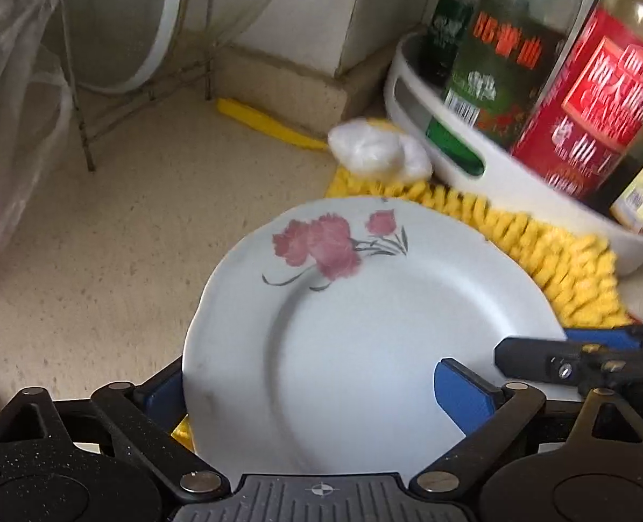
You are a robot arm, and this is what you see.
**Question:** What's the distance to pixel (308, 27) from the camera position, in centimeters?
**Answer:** Roughly 24.7 cm

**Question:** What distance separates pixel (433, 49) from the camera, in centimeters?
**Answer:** Roughly 33.4 cm

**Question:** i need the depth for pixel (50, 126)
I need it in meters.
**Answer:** Roughly 0.168 m

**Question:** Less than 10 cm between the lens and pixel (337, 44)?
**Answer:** No

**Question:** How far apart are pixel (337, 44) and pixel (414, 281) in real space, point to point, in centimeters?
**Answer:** Roughly 18.1 cm

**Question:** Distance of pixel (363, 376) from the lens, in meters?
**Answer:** Roughly 0.145 m

